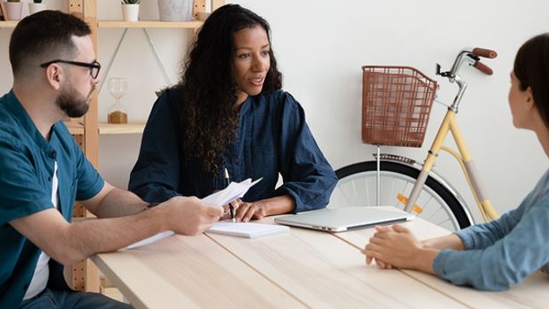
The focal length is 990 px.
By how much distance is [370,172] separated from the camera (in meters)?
4.25

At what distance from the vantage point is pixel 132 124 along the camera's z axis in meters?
3.85

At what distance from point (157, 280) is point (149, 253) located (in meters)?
0.26

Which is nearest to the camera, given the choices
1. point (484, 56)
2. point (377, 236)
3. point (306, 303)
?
point (306, 303)

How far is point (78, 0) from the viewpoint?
3823mm

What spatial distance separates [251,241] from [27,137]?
563 mm

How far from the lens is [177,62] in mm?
4061

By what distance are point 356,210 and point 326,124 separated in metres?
1.67

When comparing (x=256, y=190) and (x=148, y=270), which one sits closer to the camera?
(x=148, y=270)

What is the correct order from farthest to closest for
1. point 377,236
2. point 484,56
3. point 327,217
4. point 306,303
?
point 484,56
point 327,217
point 377,236
point 306,303

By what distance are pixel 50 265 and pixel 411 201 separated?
1.92m

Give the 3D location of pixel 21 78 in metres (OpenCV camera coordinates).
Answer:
(-0.59, -0.18, 2.34)

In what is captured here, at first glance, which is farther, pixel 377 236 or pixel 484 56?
pixel 484 56

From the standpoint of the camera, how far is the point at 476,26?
14.5 ft

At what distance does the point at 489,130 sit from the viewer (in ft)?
14.8

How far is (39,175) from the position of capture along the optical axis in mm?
2283

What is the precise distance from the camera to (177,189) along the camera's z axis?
2.88 metres

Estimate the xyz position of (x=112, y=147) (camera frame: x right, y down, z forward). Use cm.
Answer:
(-65, -3, 403)

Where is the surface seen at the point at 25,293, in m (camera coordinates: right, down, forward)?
(-0.57, 0.32, 2.32)

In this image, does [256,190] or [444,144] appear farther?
[444,144]

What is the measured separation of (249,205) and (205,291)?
2.51 feet

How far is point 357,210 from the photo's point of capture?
2640mm

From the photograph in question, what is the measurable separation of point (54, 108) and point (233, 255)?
22.8 inches
